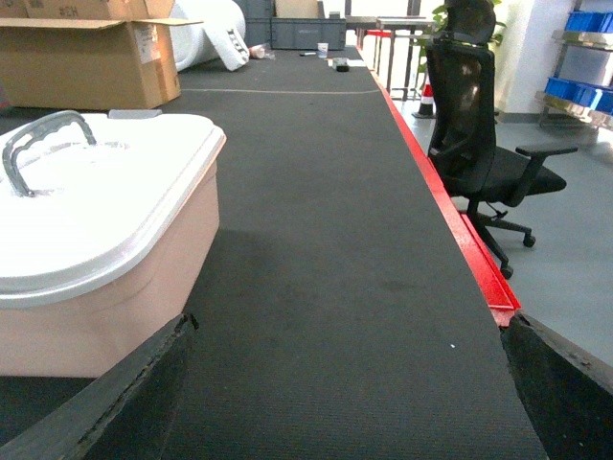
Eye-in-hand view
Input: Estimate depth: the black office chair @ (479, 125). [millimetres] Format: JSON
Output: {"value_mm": 1484}
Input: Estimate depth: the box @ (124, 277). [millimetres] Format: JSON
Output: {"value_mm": 276}
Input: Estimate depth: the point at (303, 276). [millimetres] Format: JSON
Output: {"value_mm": 475}
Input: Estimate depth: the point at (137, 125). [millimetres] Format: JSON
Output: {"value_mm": 456}
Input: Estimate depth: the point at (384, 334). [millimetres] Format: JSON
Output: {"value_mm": 392}
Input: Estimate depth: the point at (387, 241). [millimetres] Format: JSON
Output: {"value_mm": 548}
